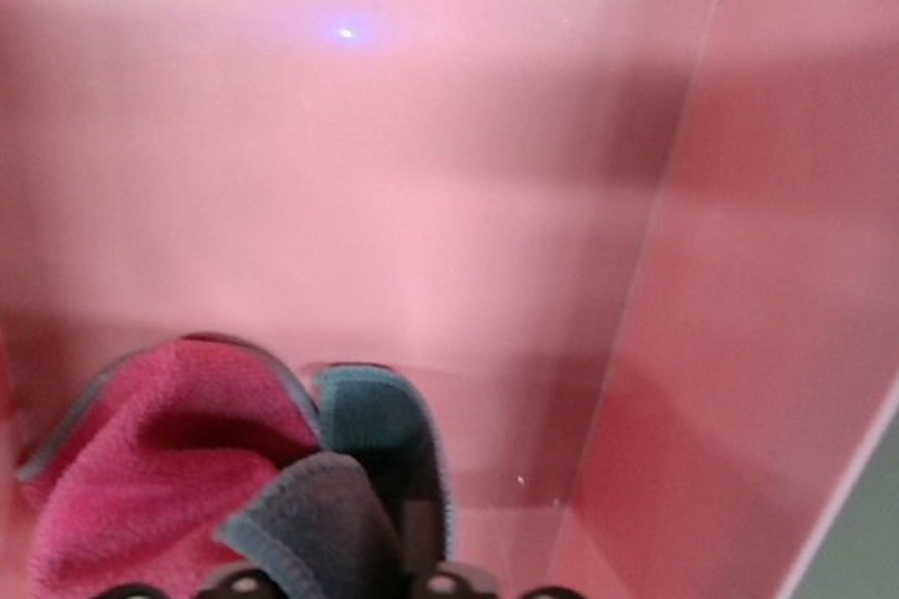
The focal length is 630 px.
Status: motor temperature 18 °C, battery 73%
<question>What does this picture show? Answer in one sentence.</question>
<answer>It shows fuzzy pink and teal-grey cloths lying in a smooth pink container, with dark rounded gripper tips at the bottom edge.</answer>
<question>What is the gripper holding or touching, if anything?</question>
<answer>The gripper tips are next to the cloths, but it isn't clear whether they are touching or holding them.</answer>
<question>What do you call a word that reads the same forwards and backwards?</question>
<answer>A palindrome</answer>
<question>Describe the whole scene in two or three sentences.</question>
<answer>The view looks into a pink, smooth-walled container with soft pink and teal-grey cloths bunched at the lower left. A small bluish-white spot of light shines on the pink surface near the top, and dark gripper tips show along the bottom edge. A greenish-grey area is visible beyond the container's rim at the lower right.</answer>
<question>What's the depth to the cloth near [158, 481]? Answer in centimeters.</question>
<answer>18.7 cm.</answer>
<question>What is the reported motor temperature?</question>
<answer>The motor temperature is 18 °C.</answer>
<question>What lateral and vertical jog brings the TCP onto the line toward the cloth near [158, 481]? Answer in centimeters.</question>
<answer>6.3 cm left / 0.6 cm up.</answer>
